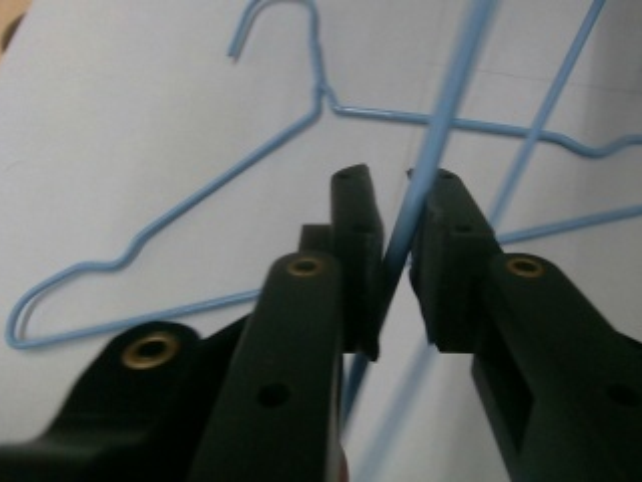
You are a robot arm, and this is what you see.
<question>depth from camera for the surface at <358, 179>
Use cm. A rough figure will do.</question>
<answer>11 cm</answer>
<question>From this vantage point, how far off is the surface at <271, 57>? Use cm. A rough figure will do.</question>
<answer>28 cm</answer>
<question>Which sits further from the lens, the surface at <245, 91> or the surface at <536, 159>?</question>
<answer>the surface at <245, 91></answer>
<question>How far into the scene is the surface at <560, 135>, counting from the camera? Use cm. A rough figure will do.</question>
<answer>22 cm</answer>
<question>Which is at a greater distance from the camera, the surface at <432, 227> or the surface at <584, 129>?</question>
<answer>the surface at <584, 129></answer>
